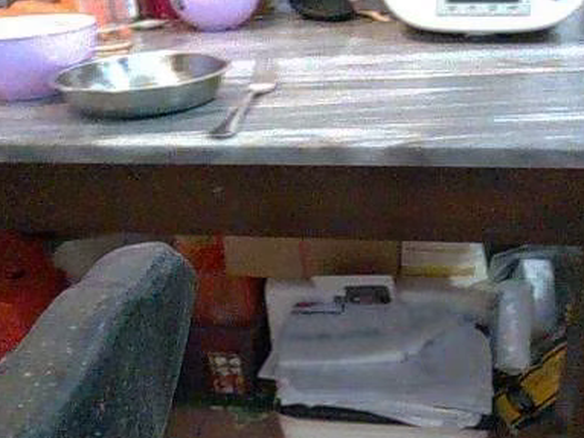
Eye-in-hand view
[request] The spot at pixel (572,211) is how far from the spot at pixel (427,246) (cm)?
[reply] 58.5
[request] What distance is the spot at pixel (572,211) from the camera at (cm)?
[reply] 45.4
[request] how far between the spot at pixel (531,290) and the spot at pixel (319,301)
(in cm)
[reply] 35.2
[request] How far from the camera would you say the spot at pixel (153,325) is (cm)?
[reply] 8.4
